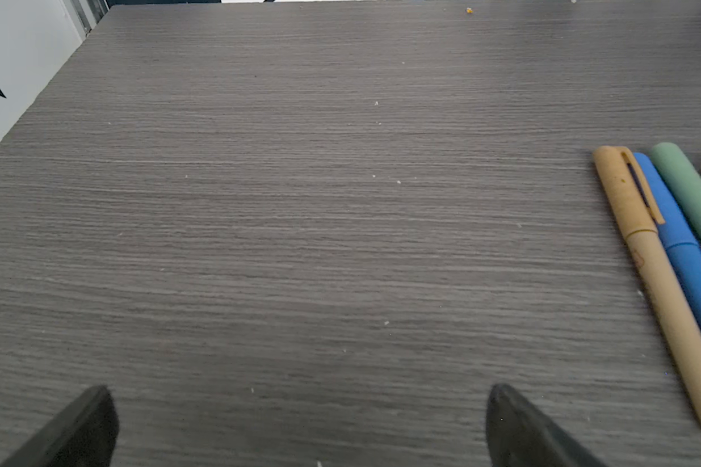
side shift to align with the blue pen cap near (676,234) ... 18.5 centimeters to the right
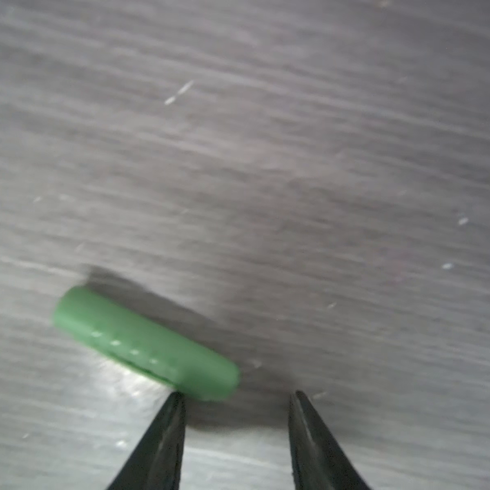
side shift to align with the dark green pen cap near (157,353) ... 2.4 centimeters to the left
